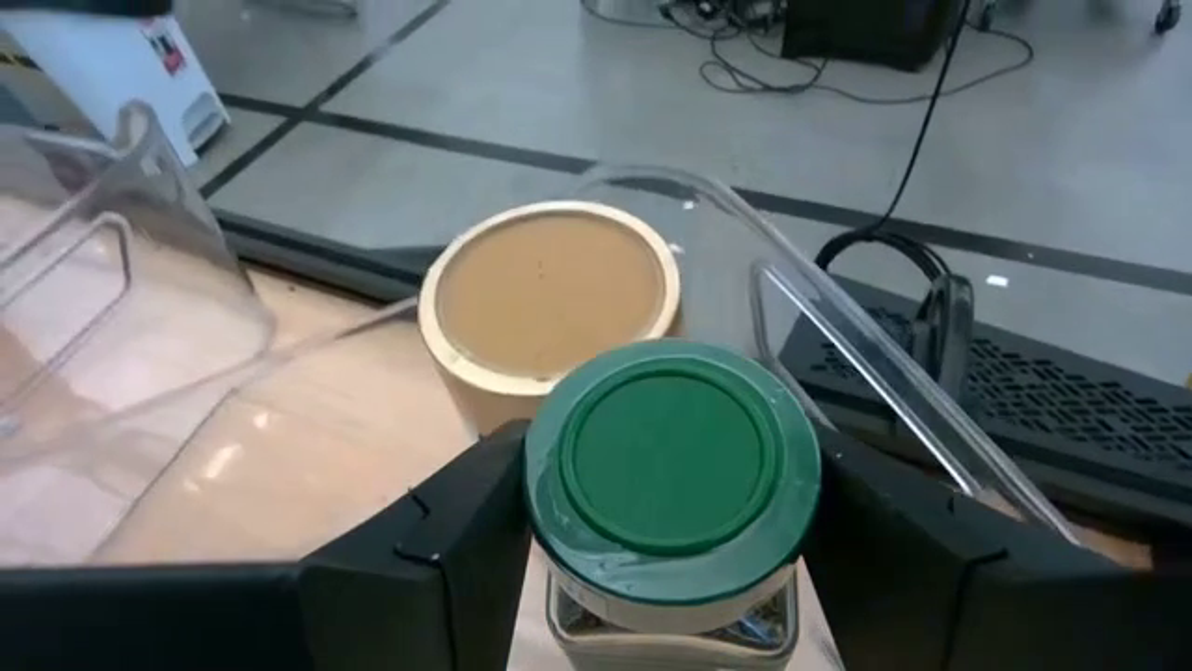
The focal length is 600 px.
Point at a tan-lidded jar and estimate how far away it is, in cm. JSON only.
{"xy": [552, 282], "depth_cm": 13.4}
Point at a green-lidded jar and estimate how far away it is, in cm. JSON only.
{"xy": [673, 450], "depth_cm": 8.6}
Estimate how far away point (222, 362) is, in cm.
28.0
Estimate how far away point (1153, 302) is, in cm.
128.8
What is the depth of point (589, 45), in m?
2.18
